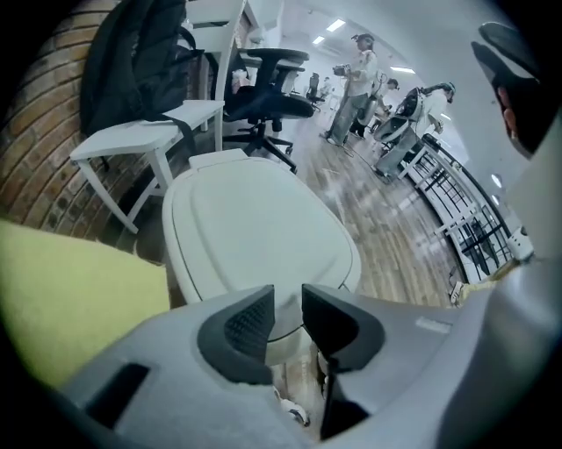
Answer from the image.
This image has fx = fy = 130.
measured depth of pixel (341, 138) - 5 feet
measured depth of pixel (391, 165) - 4 feet
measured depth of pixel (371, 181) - 4 feet
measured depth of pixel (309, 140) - 5 feet
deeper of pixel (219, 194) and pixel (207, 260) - pixel (219, 194)
